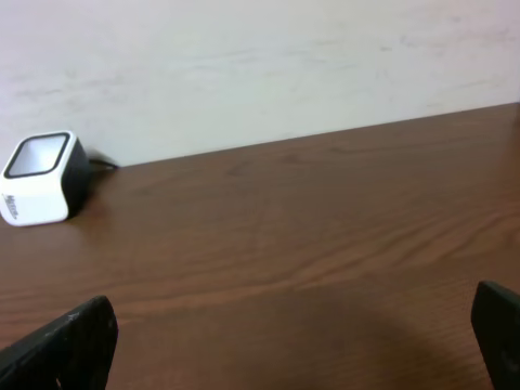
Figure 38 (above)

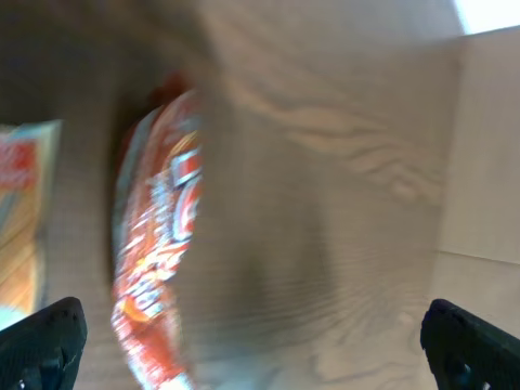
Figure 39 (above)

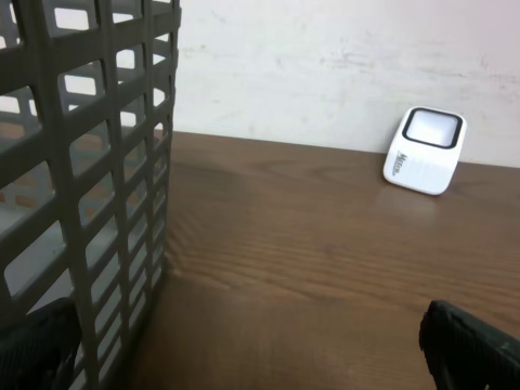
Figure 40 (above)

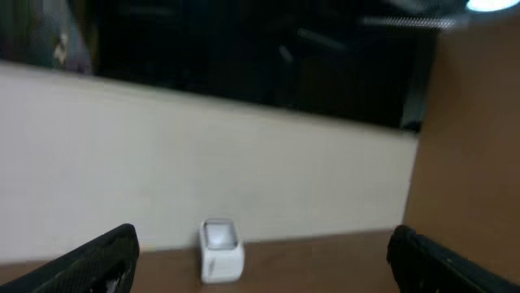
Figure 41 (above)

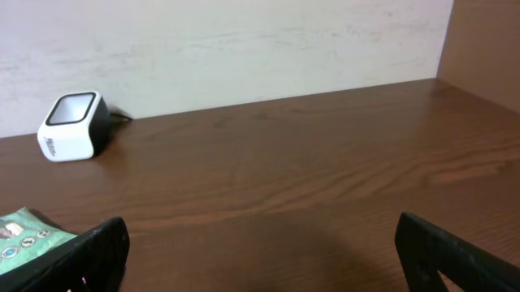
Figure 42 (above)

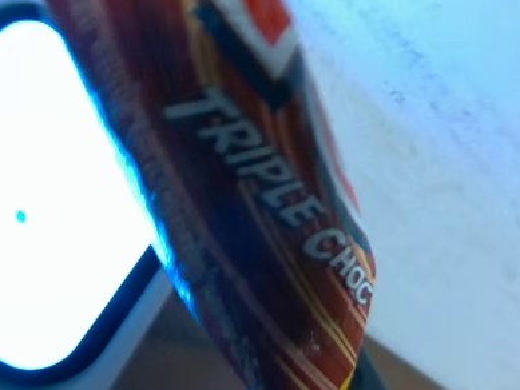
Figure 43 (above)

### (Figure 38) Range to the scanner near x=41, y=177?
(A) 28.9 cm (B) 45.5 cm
B

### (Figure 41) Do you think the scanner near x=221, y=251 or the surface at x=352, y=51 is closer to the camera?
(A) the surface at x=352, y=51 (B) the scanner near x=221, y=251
B

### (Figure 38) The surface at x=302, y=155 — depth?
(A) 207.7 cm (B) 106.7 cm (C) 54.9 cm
C

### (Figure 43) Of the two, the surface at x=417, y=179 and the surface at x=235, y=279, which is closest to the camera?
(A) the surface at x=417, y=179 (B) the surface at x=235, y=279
B

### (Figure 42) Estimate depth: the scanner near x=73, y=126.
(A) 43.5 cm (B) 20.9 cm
A

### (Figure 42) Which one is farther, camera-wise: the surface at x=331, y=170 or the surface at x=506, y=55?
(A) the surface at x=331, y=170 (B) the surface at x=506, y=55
B

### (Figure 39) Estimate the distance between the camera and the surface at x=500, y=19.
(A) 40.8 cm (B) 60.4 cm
B

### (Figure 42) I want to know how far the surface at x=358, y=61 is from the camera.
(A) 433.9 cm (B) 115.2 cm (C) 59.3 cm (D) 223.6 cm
C

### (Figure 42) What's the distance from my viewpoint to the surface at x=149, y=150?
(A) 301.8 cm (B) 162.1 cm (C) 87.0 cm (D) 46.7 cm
D

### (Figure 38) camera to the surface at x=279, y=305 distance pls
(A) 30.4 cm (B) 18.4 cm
A

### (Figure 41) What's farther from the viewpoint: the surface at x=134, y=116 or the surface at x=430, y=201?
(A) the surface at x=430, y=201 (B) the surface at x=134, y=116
A

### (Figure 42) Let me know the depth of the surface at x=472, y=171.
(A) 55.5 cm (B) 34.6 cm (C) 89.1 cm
B

